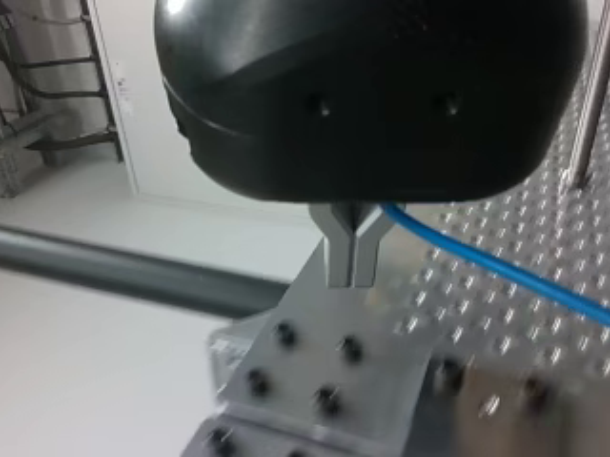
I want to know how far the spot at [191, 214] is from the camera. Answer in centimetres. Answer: 173.1 centimetres from the camera.
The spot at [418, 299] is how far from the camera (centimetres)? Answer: About 27.9 centimetres from the camera.
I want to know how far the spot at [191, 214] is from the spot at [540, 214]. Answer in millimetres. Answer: Approximately 1470 millimetres.
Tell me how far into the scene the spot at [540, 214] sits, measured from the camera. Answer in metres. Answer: Roughly 0.341 metres from the viewpoint.
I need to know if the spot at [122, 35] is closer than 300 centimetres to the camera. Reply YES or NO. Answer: YES
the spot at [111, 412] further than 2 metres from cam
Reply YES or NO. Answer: NO
